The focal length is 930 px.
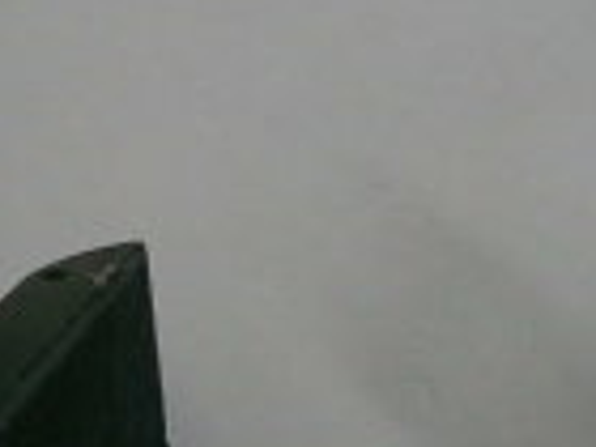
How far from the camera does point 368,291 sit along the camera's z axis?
140mm

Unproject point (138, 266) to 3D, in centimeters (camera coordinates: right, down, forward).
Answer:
(-1.6, 0.5, 9.8)

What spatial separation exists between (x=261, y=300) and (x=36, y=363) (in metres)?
0.071

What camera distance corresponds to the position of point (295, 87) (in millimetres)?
160

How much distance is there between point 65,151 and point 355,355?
66 mm

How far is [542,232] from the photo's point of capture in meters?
0.135

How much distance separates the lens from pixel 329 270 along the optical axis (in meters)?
0.144

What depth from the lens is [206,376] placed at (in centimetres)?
14.3

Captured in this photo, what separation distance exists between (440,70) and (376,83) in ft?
0.035

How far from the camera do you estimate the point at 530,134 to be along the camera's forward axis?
0.466 ft

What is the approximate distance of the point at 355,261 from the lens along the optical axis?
143 mm

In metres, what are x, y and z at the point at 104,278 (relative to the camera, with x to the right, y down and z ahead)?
(-0.018, 0.006, 0.092)

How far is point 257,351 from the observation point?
142mm

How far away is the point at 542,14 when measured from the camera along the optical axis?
0.150 metres

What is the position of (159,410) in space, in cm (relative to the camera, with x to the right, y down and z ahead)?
(-1.5, 2.0, 10.2)

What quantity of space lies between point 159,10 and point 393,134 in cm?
5.3

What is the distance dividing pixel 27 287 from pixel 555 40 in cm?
9.4

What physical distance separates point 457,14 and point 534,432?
0.233 feet
